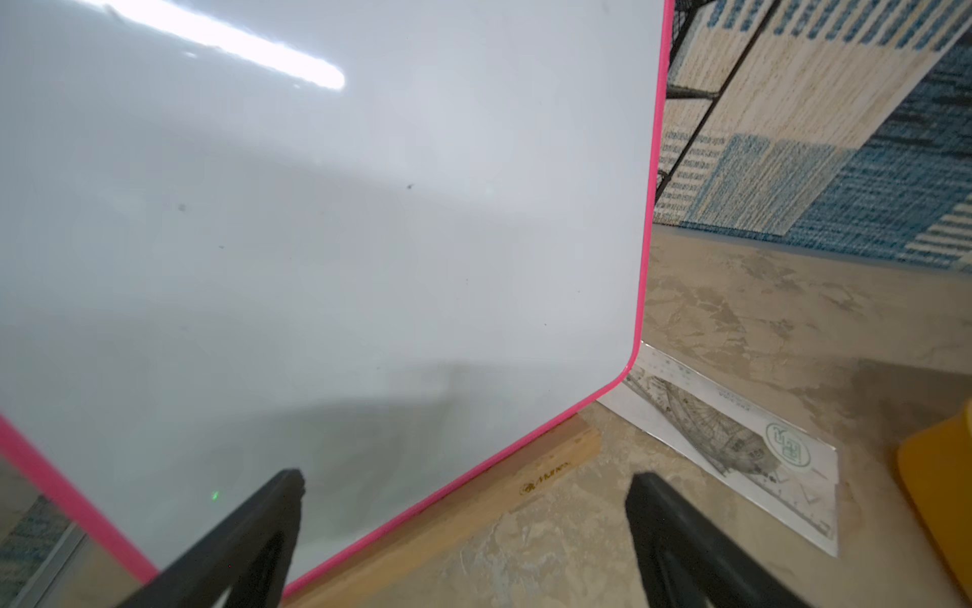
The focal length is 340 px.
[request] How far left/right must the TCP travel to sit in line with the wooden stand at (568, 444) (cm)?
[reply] Right 5.8 cm.
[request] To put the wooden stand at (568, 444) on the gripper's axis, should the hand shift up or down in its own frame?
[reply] Down.
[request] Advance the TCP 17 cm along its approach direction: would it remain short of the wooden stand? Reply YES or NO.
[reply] NO.
